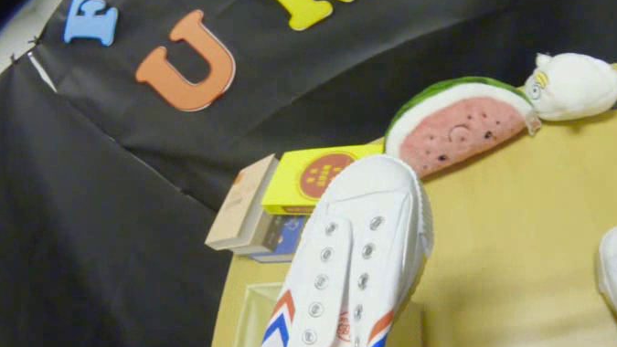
Distance, the counter at column 538, row 253 to the watermelon-slice plush at column 461, row 124 in cm? No need to be exact. Tell me briefly.
Answer:
Roughly 26cm in a straight line.
The watermelon-slice plush at column 461, row 124: more than 30cm from the lens or not? (Y/N)
Answer:
Y
Does the white plush toy at column 573, row 86 appear deeper in the image than the yellow box at column 310, row 178? (Y/N)
Answer:
N
Depth to the counter at column 538, row 253, please. Answer in cm. No need to be exact. Tell me briefly.
Answer:
28cm from the camera.
Work out how far the point at column 258, row 256 is from the camera's viewpoint. Answer in cm. No need to be exact. Tell me briefly.
Answer:
The depth is 66cm.
